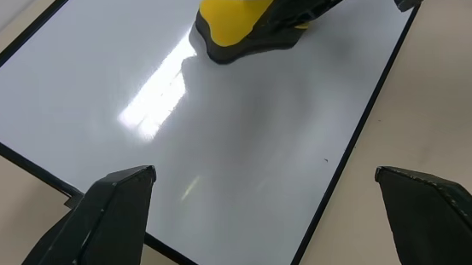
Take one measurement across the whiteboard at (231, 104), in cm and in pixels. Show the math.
Real span ≈ 18.5 cm
Endpoints: (49, 19), (342, 157)
Apparent span = √((342 - 49)² + (157 - 19)²) = 324 px
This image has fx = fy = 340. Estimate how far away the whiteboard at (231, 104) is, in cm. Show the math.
Depth = focal length × real span / apparent span = 340 × 18.5 / 324 = 19.4 cm
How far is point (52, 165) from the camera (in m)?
0.154
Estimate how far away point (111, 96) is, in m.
0.175
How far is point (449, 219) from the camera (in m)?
0.072
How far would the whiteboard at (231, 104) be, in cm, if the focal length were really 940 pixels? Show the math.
Depth = focal length × real span / apparent span = 940 × 18.5 / 324 = 53.7 cm
